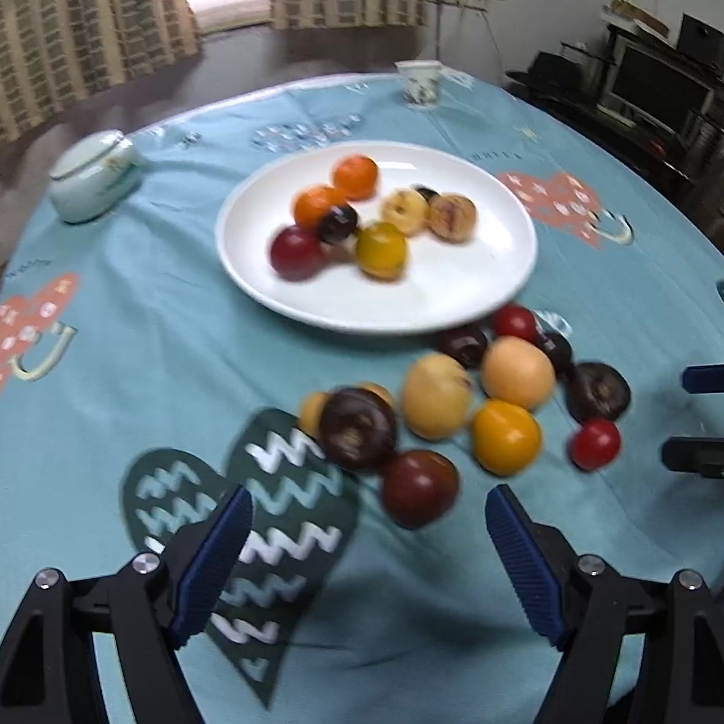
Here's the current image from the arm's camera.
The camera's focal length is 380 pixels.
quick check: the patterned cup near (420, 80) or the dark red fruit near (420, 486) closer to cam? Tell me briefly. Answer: The nearer one is the dark red fruit.
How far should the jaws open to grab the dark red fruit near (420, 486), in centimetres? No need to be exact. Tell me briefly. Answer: roughly 4 cm
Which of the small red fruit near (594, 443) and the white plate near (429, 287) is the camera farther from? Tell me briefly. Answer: The white plate, by depth.
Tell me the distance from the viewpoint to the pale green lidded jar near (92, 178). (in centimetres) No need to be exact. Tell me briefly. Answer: Somewhere near 30 cm.
